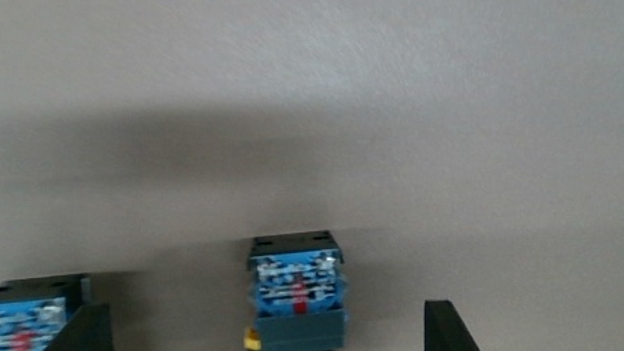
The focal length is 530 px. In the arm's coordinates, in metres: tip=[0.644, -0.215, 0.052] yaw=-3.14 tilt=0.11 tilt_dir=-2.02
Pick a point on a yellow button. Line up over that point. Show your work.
Yellow button: at (301, 315)
Where the gripper would land: (268, 280)
Offset right in the picture ≈ 0.011 m
Offset up in the picture ≈ -0.014 m
Picture right, in the arm's axes = (cos(yaw), sin(yaw)) = (cos(-3.14), sin(-3.14)) = (-1.000, -0.002)
Picture up, in the arm's axes = (-sin(yaw), cos(yaw)) = (0.002, -1.000)
Move = offset right × picture right + offset up × picture up = 0.011 × (-1.000, -0.002) + (-0.014) × (0.002, -1.000) = (-0.011, 0.014) m
Goal = tip + move = (0.644, -0.215) + (-0.011, 0.014) = (0.633, -0.201) m
Distance to move = √((-0.011)² + 0.014²) = 0.018 m
Already lined up (within 0.02 m)? 0.018 < 0.02, so yes
